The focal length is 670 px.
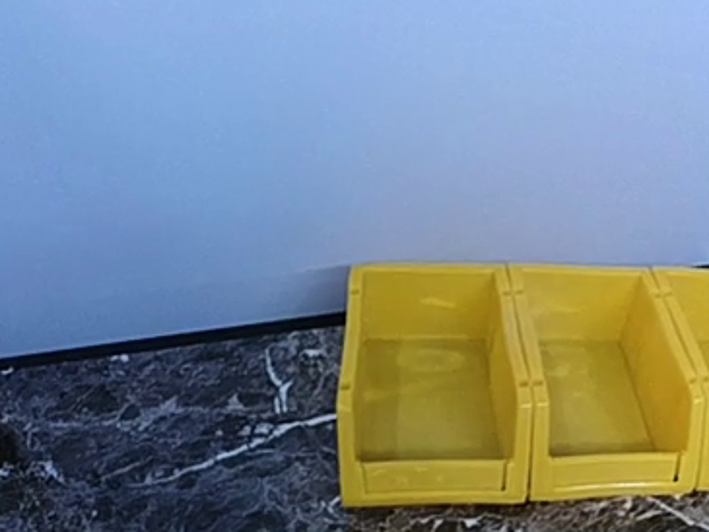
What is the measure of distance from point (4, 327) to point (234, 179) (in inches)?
10.36

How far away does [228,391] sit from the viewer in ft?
1.69

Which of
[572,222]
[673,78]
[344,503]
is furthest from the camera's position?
[572,222]

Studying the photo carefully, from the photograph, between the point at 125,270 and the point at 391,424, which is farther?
the point at 125,270

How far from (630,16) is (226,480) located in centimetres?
46.9

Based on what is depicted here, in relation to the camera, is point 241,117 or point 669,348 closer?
point 669,348

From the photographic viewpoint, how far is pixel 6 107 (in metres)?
0.44

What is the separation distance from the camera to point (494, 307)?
495 millimetres

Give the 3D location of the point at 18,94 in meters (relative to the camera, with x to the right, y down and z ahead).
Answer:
(-0.244, -0.129, 0.435)

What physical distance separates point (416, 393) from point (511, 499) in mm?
128

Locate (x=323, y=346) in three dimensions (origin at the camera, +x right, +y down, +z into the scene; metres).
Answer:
(-0.026, 0.067, 0.555)

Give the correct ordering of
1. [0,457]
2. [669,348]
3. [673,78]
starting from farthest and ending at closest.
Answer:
[673,78] → [0,457] → [669,348]

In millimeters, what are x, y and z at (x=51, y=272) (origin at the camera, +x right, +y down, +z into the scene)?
(-260, 2, 533)

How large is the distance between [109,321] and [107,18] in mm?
276

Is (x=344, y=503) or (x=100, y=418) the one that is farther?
(x=100, y=418)

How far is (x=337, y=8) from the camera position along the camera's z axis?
0.44 metres

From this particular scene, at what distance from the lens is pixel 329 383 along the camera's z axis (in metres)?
0.52

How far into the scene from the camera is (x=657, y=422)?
0.45 m

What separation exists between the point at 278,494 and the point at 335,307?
0.687 feet

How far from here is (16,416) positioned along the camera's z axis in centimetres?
49.9

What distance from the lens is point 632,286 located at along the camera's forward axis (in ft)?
1.65

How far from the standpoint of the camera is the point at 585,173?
56.3cm

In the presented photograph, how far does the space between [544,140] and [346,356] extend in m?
0.25
